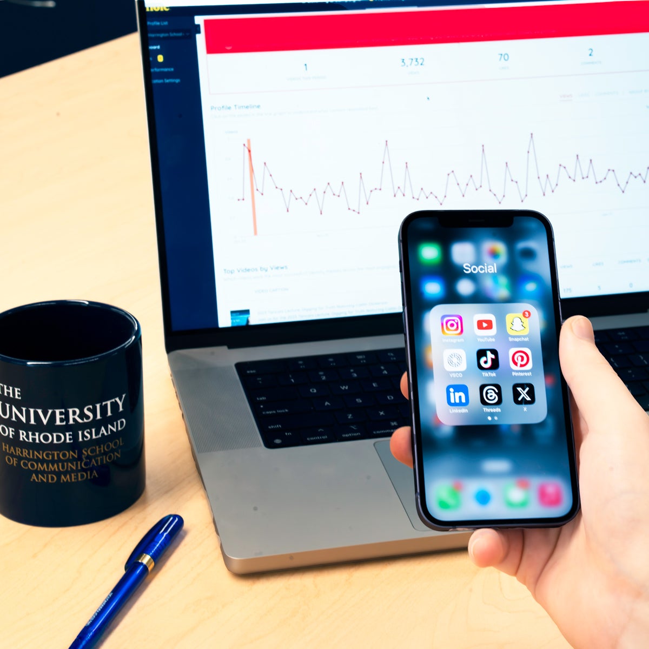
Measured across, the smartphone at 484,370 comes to 7.3 cm.
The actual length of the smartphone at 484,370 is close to 15.5 cm.
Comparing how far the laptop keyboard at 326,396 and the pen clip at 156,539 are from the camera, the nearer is the pen clip.
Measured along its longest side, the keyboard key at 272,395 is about 2.8 cm.
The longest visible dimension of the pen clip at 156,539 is 3.8 cm.
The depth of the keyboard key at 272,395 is 68.9 cm.
